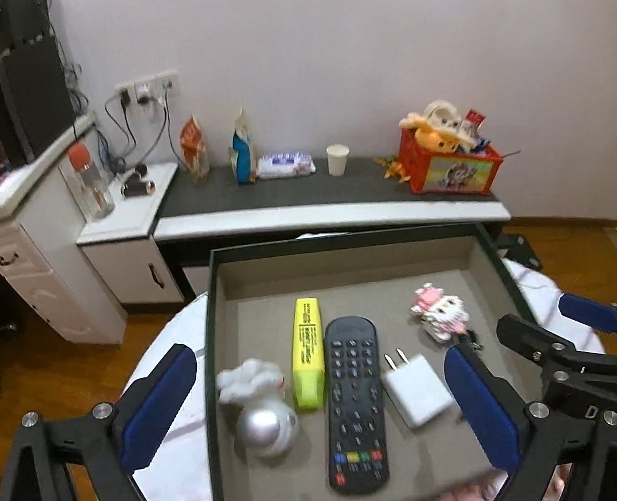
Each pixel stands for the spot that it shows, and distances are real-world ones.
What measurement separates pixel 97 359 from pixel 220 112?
3.501ft

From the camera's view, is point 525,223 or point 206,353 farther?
point 525,223

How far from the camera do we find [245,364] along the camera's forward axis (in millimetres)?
196

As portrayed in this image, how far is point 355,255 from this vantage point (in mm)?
298

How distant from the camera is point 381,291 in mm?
302

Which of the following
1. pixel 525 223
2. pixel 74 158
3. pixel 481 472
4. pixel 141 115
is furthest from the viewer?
pixel 525 223

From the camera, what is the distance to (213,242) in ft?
2.86

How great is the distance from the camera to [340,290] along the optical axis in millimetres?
304

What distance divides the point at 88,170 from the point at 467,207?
4.023 feet

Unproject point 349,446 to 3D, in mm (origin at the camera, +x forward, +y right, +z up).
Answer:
(189, 29, -145)

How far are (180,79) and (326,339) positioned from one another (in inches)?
38.55

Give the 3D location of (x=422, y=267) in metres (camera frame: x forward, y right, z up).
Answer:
(0.317, 0.126, -0.018)

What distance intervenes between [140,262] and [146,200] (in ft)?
0.66

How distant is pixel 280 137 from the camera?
103.5 cm

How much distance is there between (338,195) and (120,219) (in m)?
0.71

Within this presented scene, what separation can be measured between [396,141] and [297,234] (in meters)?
0.57

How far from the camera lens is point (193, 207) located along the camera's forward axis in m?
0.91

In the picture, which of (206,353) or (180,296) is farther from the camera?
(180,296)

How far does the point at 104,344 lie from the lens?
0.99 metres

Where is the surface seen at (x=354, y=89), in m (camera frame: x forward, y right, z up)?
(0.922, 0.153, 0.556)

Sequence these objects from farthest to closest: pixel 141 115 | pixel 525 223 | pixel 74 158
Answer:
1. pixel 525 223
2. pixel 141 115
3. pixel 74 158

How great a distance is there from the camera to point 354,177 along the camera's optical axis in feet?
3.30
